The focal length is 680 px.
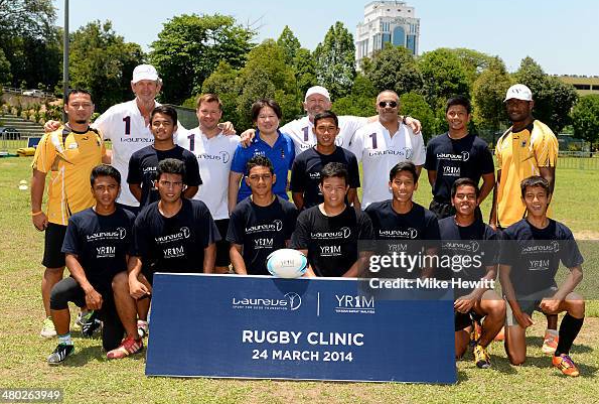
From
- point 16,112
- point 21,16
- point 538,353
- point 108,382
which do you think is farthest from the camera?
point 21,16

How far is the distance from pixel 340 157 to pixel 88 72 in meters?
60.3

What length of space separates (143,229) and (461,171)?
322 centimetres

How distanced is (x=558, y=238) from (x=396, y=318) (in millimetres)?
1723

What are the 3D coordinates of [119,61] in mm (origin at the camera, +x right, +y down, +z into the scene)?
(-16828, -13069, 63418)

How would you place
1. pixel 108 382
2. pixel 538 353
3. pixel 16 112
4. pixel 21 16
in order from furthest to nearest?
pixel 21 16 → pixel 16 112 → pixel 538 353 → pixel 108 382

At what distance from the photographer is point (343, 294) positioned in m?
5.51

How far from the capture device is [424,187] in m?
22.8

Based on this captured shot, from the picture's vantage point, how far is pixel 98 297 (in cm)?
584

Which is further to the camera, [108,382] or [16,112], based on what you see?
[16,112]

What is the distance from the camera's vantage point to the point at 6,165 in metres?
28.9

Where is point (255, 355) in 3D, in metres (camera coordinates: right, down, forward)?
(-0.36, 1.23, 5.47)

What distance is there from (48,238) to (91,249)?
882mm

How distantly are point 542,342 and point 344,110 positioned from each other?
160 ft

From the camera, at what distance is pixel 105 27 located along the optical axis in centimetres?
6817

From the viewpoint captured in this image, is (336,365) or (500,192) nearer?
(336,365)

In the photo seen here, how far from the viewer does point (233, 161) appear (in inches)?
282

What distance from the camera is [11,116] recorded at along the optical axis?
58.5 m

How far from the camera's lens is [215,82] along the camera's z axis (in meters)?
54.0

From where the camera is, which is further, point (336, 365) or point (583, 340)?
point (583, 340)

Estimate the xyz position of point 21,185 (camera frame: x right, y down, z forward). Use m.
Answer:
(-8.41, -0.49, 20.56)

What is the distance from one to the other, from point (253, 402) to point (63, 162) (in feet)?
10.5

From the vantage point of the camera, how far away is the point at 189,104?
5649cm
